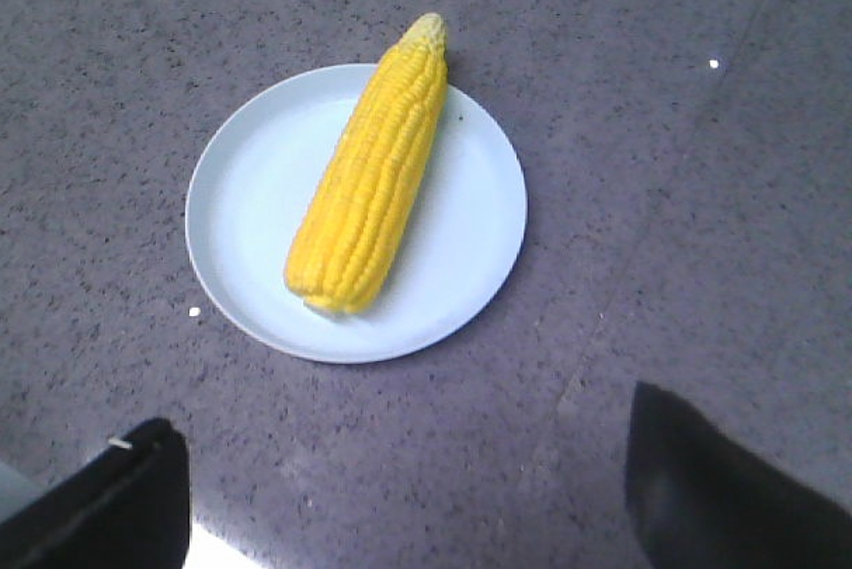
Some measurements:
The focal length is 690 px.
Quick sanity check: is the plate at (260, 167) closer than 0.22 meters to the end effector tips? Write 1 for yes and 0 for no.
0

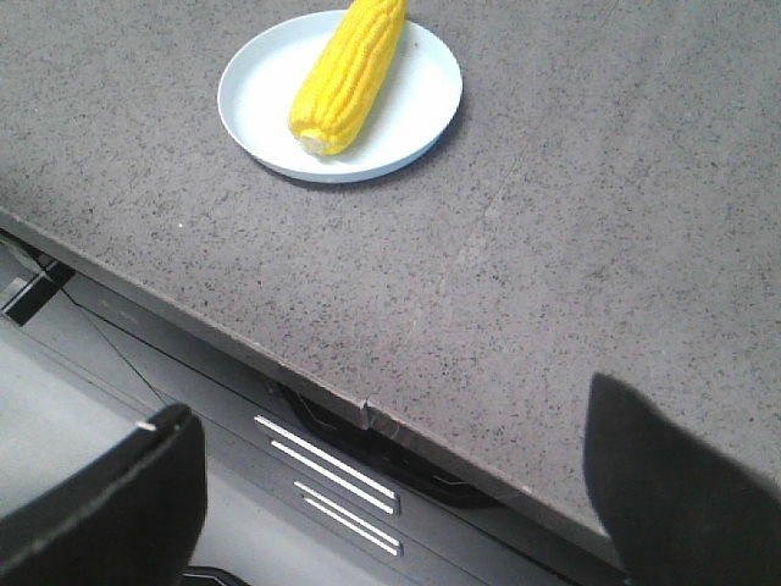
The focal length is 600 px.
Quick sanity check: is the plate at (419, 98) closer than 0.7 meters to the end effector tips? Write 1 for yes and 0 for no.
1

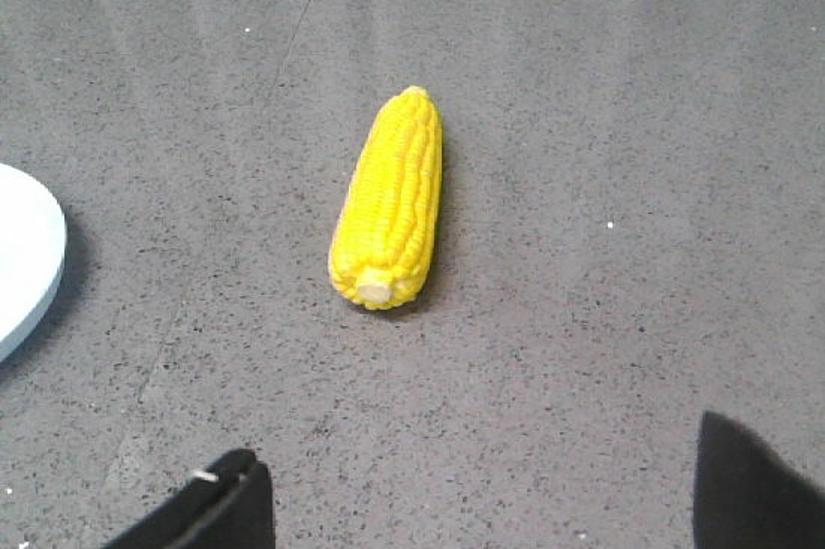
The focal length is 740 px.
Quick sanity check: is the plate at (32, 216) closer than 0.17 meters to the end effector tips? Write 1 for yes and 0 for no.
0

